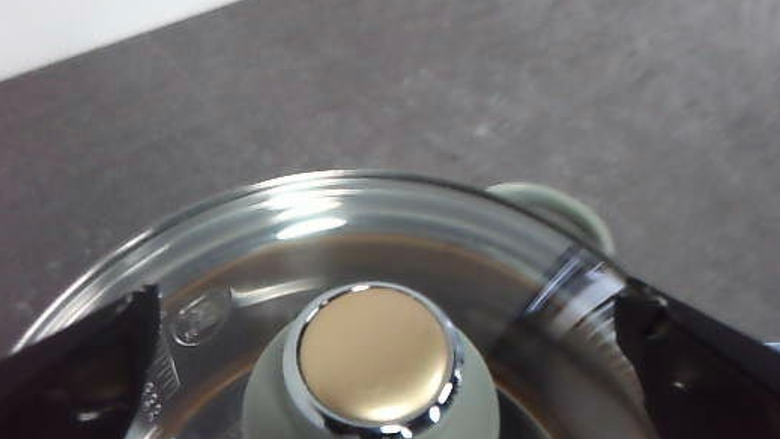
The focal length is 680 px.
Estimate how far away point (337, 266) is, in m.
0.290
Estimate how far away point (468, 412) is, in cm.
19.1
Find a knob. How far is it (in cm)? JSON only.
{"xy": [371, 399], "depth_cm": 17.4}
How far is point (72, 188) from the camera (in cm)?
48.6
